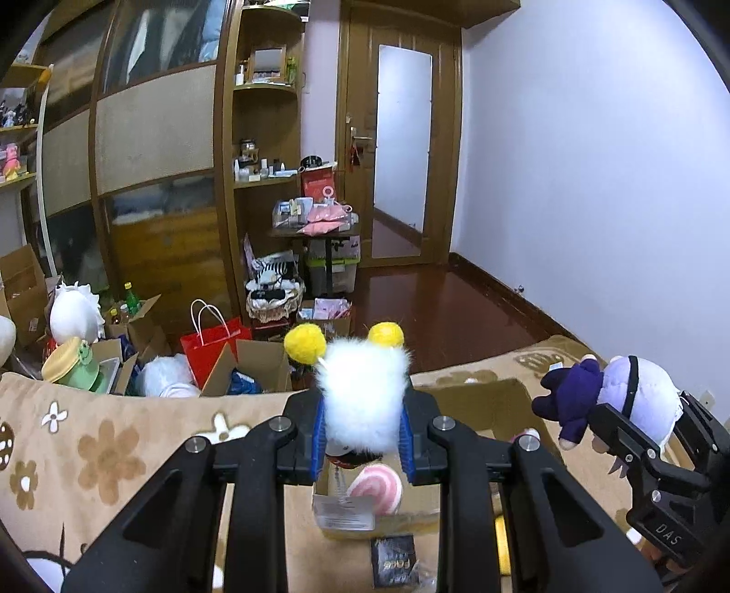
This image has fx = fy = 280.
does the pink swirl plush at column 377, row 491 exceed 0.4m in distance from the camera
Write 1 for yes and 0 for no.
Answer: 0
The open cardboard box at column 479, row 402 is how far from the camera? No need to be exact. Answer in a sentence.
Answer: The camera is 0.32m from the open cardboard box at column 479, row 402.
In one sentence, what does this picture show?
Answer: It shows black robot grippers with soft toy-like objects above a flower-patterned cover in a lived-in room full of boxes and shelves.
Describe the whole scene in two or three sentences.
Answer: Black robot grippers reach over a beige, flower-patterned fuzzy cover, with a fluffy white object with yellow balls between the central jaws and a purple and white plush at the gripper on the right. An open box holding a pink and white swirled item sits on the cover. Behind it is a cluttered room with a tall wooden cabinet, shelves, cardboard boxes, a red bag and a wooden door with a tall glass panel.
Ranking the white fluffy toy at column 363, row 392 and the red paper bag at column 215, row 342 by distance from the camera, which comes out farther? Tell me briefly.
Answer: The red paper bag.
